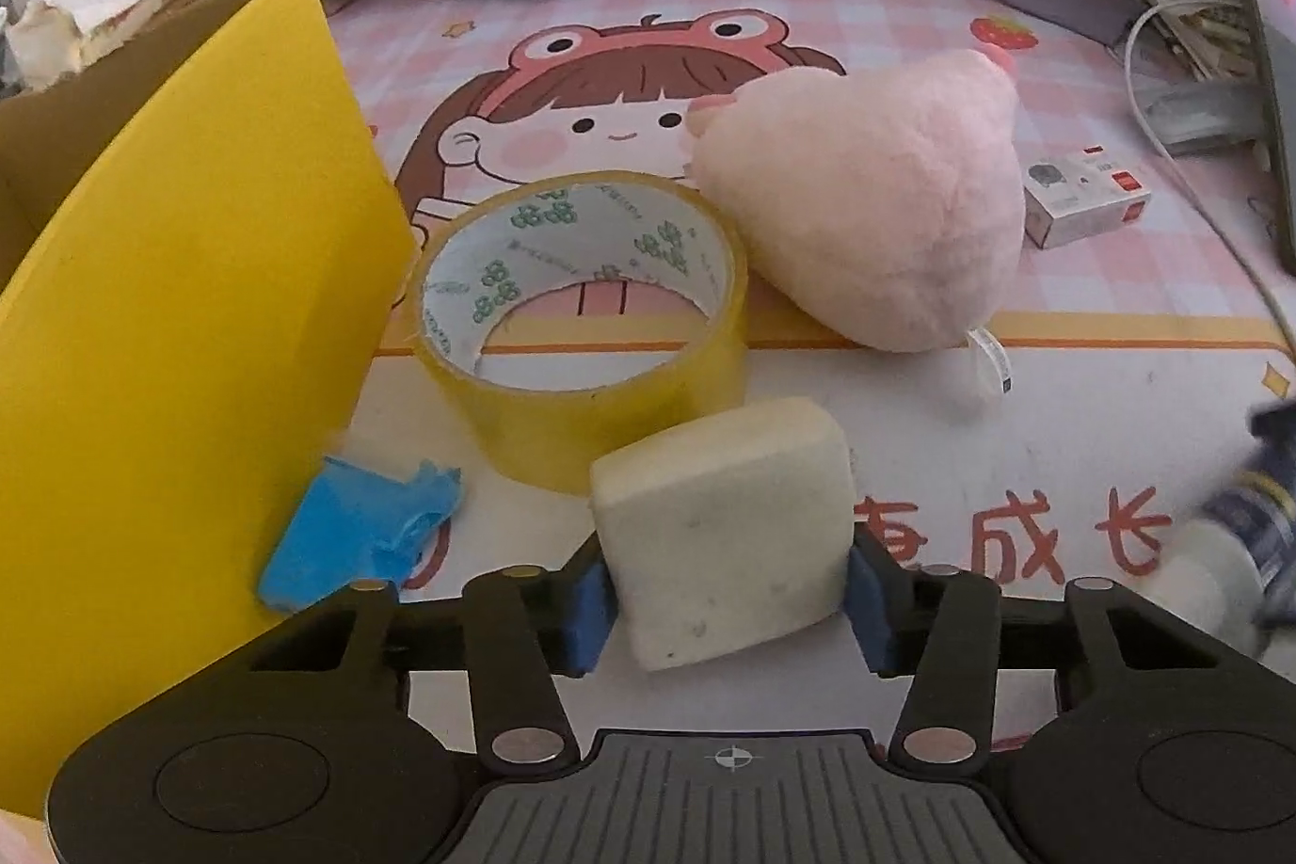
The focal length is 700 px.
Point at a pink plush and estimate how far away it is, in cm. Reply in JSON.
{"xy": [876, 211], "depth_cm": 15.5}
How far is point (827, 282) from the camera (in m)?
0.173
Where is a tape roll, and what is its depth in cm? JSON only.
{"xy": [584, 324], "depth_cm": 21.3}
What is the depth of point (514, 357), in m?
0.206
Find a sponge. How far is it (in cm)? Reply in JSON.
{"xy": [726, 531], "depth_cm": 12.3}
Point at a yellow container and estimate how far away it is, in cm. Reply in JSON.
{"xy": [170, 305], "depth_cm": 11.6}
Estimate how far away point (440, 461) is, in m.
0.185
